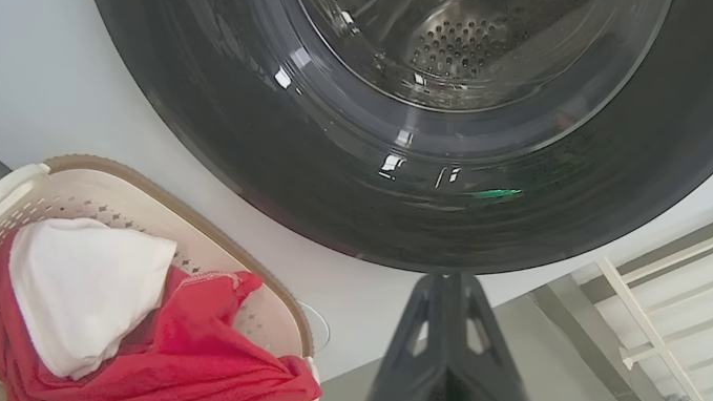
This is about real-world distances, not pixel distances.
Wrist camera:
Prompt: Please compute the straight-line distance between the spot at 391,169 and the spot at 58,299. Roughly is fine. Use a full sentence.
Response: The vector from the spot at 391,169 to the spot at 58,299 has a length of 29 centimeters.

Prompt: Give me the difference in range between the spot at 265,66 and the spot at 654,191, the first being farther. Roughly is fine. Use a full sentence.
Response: The depth of the spot at 265,66 exceeds that of the spot at 654,191 by 7 centimeters.

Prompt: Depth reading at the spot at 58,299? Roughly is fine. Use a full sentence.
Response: The z-distance from the camera to the spot at 58,299 is 44 centimeters.

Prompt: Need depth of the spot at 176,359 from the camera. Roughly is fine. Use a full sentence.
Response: From the lens, the spot at 176,359 is about 44 centimeters away.

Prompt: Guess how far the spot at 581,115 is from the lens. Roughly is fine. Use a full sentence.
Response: Along the camera's viewing axis, the spot at 581,115 is 41 centimeters out.

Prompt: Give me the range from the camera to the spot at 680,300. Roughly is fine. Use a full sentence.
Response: From the viewpoint of this photo, the spot at 680,300 is 144 centimeters away.

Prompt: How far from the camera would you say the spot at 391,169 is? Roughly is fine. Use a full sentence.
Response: The camera sees the spot at 391,169 at a depth of 46 centimeters.

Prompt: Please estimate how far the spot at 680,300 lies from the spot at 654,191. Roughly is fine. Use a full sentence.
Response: The spot at 680,300 and the spot at 654,191 sit about 136 centimeters from each other.

